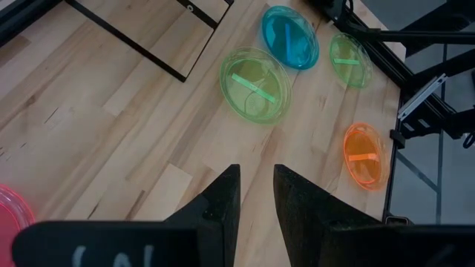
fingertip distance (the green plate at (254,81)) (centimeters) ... 37.7
